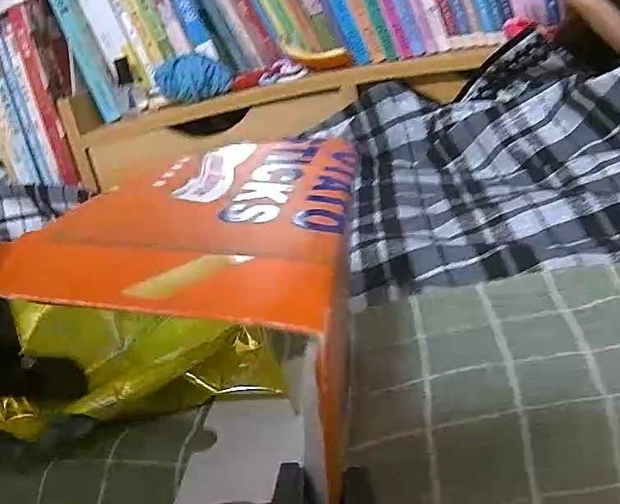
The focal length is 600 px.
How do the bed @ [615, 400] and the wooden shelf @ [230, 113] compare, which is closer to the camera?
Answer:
the bed
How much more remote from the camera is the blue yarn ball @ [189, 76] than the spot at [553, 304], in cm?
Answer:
28.6 centimeters
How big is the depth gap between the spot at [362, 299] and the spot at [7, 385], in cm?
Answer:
10.1 centimeters
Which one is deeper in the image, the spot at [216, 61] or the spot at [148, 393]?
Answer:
the spot at [216, 61]
